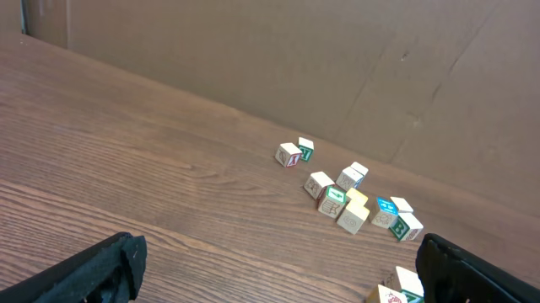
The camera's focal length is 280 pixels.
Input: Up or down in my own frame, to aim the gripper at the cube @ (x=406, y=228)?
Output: down
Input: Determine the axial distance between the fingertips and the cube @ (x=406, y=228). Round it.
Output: 24 centimetres
